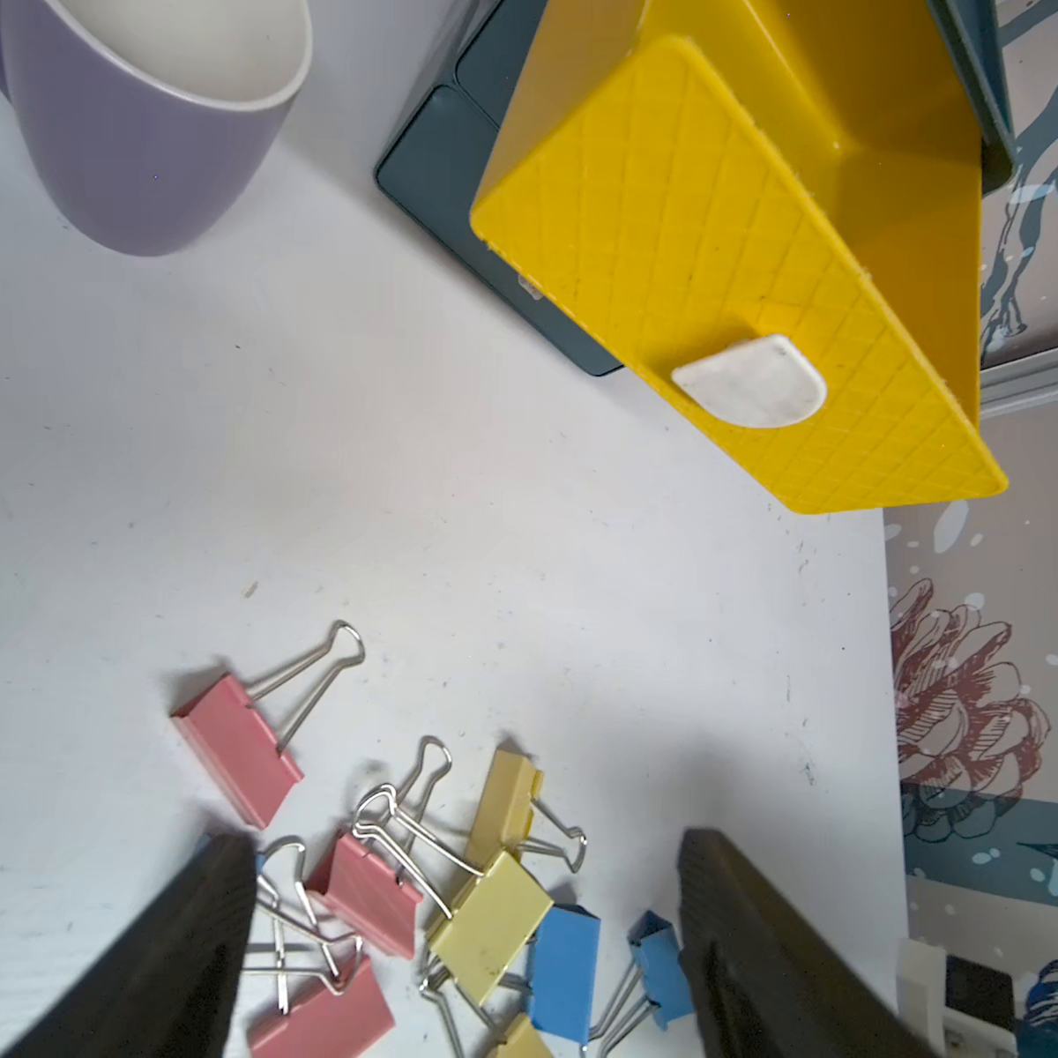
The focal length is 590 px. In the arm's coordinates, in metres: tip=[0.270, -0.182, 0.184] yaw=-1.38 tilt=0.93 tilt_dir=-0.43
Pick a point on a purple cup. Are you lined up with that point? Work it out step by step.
Purple cup: at (153, 90)
Going straight down, the gripper lands at: (205, 752)
Error right in the picture ≈ -0.052 m
Error up in the picture ≈ 0.169 m
Picture right, in the arm's axes = (cos(yaw), sin(yaw)) = (cos(-1.38), sin(-1.38)) = (0.190, -0.982)
Picture up, in the arm's axes = (-sin(yaw), cos(yaw)) = (0.982, 0.190)
Move = error right × picture right + error up × picture up = -0.052 × (0.190, -0.982) + 0.169 × (0.982, 0.190) = (0.156, 0.083) m
Target = tip + move = (0.270, -0.182) + (0.156, 0.083) = (0.426, -0.099) m
Length of the move = √(0.156² + 0.083²) = 0.177 m
Lined up (within 0.02 m)? 0.177 ≥ 0.02, so no
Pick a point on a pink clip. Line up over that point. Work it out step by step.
Pink clip: at (242, 751)
Going straight down, the gripper lands at: (205, 752)
Error right in the picture ≈ 0.014 m
Error up in the picture ≈ -0.001 m
Picture right, in the arm's axes = (cos(yaw), sin(yaw)) = (cos(-1.38), sin(-1.38)) = (0.190, -0.982)
Picture up, in the arm's axes = (-sin(yaw), cos(yaw)) = (0.982, 0.190)
Move = error right × picture right + error up × picture up = 0.014 × (0.190, -0.982) + (-0.001) × (0.982, 0.190) = (0.002, -0.014) m
Target = tip + move = (0.270, -0.182) + (0.002, -0.014) = (0.272, -0.196) m
Length of the move = √(0.002² + (-0.014)²) = 0.014 m
Lined up before moving (within 0.02 m)? 0.014 < 0.02, so yes
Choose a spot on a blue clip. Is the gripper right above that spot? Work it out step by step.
Blue clip: at (564, 949)
Going straight down, the gripper lands at: (205, 752)
Error right in the picture ≈ 0.179 m
Error up in the picture ≈ -0.101 m
Picture right, in the arm's axes = (cos(yaw), sin(yaw)) = (cos(-1.38), sin(-1.38)) = (0.190, -0.982)
Picture up, in the arm's axes = (-sin(yaw), cos(yaw)) = (0.982, 0.190)
Move = error right × picture right + error up × picture up = 0.179 × (0.190, -0.982) + (-0.101) × (0.982, 0.190) = (-0.065, -0.195) m
Target = tip + move = (0.270, -0.182) + (-0.065, -0.195) = (0.205, -0.377) m
Length of the move = √((-0.065)² + (-0.195)²) = 0.206 m
Lined up (within 0.02 m)? 0.206 ≥ 0.02, so no
